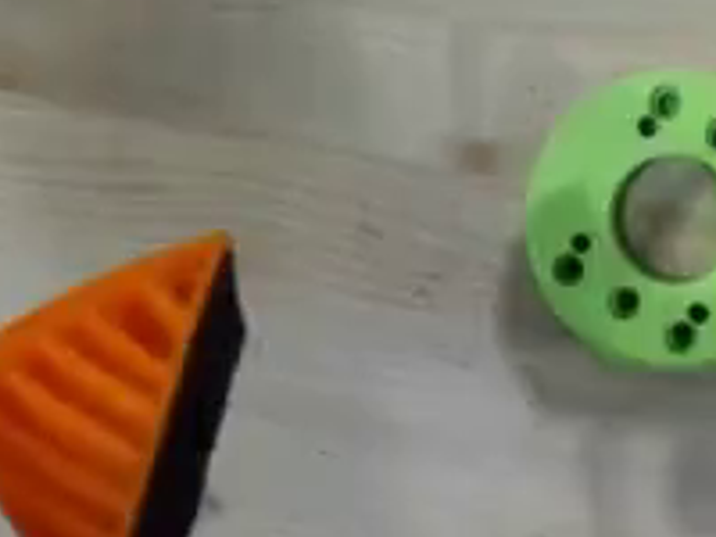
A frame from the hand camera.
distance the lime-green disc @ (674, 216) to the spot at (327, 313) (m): 0.12
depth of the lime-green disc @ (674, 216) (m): 0.39
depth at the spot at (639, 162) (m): 0.38
